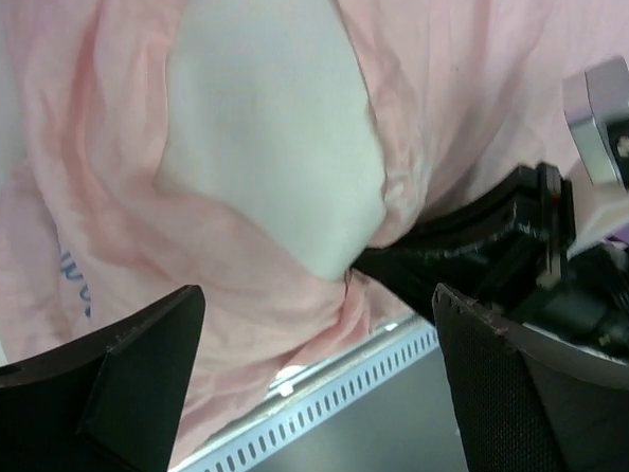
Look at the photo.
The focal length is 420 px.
| the surface at x=453, y=96 depth (m) | 0.215 |
| the surface at x=370, y=238 z-depth (m) | 0.249 |
| camera range to the surface at x=557, y=131 (m) | 0.278 |
| lens-to-surface at x=39, y=144 distance (m) | 0.175 |
| the surface at x=160, y=346 distance to camera (m) | 0.111 |
